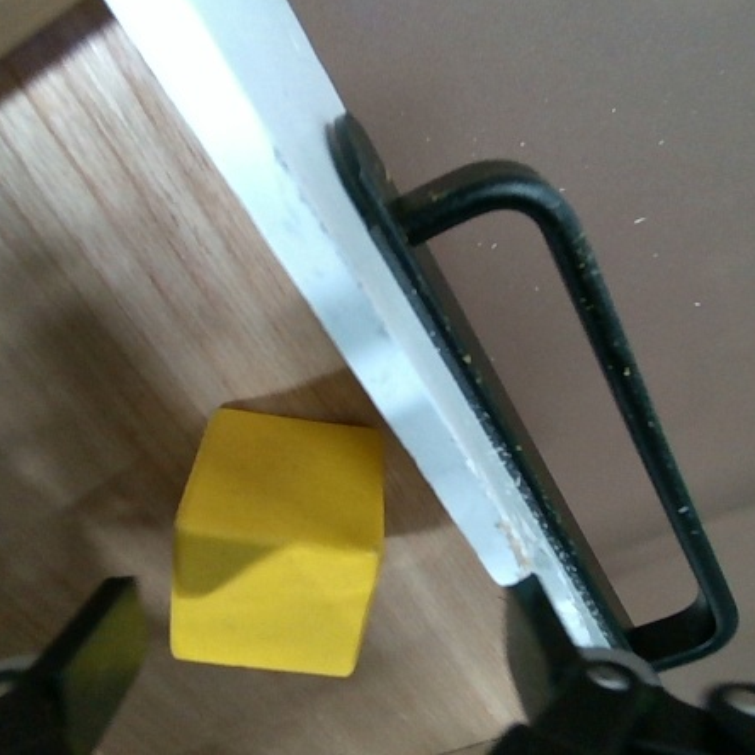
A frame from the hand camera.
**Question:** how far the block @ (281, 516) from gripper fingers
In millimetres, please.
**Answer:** About 23 mm.

